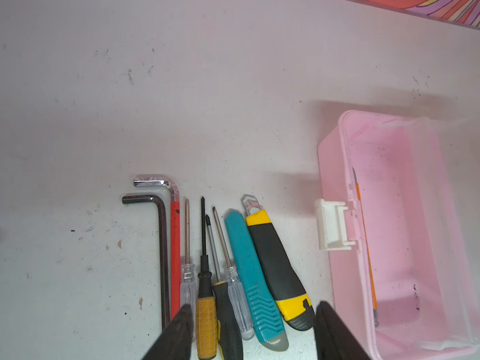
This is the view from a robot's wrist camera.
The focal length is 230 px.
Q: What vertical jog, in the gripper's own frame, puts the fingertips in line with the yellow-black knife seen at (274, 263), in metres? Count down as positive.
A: +0.115
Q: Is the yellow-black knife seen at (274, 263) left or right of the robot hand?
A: right
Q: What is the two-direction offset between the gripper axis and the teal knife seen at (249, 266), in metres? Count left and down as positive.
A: +0.001, +0.114
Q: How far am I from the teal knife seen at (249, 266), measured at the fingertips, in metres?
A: 0.183
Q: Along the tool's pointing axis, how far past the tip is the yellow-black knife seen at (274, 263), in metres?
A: 0.150
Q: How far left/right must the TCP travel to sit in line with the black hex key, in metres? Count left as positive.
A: +0.098
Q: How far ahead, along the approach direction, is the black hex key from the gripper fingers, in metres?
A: 0.138
